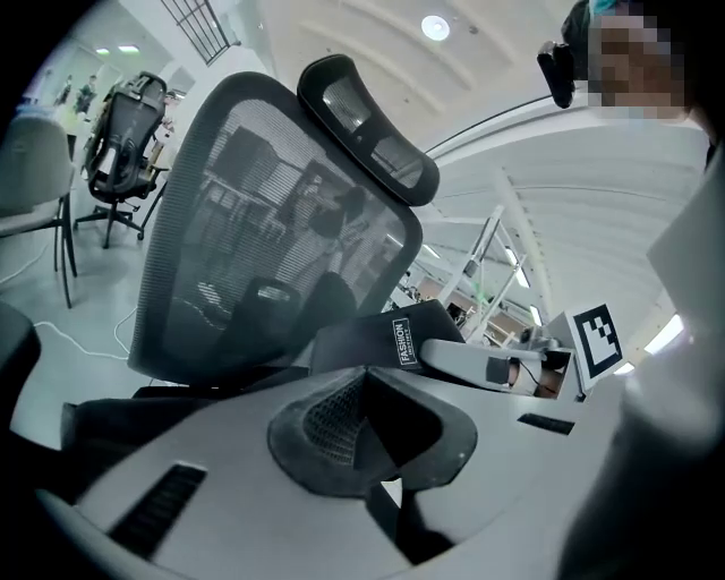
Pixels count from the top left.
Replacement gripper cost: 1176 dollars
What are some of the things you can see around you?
I can see office chairs, a white cable on the floor, ceiling lights, a black-and-white square marker and part of a person.

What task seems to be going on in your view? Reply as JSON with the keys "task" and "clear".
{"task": "unknown", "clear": false}

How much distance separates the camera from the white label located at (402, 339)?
~165 millimetres.

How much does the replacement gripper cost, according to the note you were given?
The replacement gripper costs 1176 dollars.

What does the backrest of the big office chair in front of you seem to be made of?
It seems to be made of dark mesh stretched over a black frame.

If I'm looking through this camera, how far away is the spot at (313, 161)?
~235 millimetres.

